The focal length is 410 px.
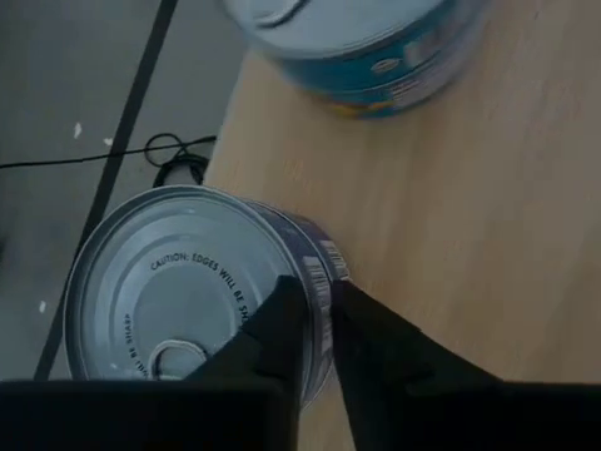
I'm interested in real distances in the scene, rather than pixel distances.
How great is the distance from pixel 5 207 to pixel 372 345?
196.2 centimetres

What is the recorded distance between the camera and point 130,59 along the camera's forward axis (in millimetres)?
1441

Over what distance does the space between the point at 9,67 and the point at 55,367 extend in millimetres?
1259

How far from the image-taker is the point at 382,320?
80 mm

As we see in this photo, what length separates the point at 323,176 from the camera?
0.168 m

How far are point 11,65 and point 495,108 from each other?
2062 millimetres

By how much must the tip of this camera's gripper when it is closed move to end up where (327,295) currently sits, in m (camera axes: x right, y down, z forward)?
(0.002, 0.000, 0.005)

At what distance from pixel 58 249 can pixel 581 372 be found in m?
1.709

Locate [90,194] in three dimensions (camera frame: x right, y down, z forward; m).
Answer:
(-0.777, -0.114, 1.467)

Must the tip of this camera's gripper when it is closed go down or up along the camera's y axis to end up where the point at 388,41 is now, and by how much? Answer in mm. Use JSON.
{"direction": "up", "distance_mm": 67}

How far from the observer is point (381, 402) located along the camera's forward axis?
0.069 meters

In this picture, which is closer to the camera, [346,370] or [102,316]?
[346,370]

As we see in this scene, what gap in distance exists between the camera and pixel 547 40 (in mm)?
144

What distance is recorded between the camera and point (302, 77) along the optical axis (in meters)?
0.125

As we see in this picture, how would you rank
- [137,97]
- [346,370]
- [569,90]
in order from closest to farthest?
[346,370]
[569,90]
[137,97]

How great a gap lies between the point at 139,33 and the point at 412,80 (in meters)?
1.579

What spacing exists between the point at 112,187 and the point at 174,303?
1.483m

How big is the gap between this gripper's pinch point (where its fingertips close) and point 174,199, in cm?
5.0

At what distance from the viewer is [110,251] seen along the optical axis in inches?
4.70

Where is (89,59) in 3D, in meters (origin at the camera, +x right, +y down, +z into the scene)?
(-0.803, -0.631, 1.505)

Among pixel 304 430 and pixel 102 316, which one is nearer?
pixel 102 316

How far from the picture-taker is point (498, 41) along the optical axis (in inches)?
5.87

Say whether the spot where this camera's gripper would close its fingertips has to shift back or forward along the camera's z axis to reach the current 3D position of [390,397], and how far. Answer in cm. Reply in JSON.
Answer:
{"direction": "back", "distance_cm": 4.5}

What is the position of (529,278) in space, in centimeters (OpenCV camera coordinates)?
(7.9, 1.8, 14.2)

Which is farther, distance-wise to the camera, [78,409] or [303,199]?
[303,199]

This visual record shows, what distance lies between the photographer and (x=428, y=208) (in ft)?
0.505

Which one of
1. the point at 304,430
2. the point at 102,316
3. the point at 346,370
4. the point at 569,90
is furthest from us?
the point at 304,430
